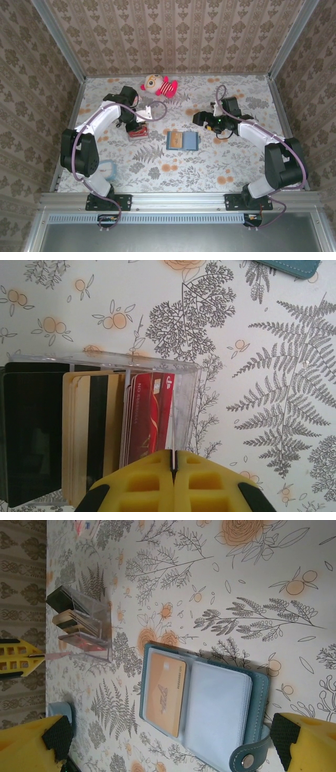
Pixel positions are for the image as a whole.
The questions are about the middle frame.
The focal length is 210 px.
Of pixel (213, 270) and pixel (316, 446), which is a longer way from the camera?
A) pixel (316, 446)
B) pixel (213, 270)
A
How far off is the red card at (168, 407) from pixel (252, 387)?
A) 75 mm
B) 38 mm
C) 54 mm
A
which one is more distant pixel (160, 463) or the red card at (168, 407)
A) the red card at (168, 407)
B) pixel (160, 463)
A
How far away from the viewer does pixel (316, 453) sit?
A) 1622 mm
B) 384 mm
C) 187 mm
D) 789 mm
C
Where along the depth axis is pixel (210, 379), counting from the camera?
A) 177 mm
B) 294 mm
A
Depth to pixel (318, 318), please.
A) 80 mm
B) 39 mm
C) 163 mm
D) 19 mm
C
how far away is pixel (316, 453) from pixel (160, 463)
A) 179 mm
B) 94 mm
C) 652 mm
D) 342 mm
A
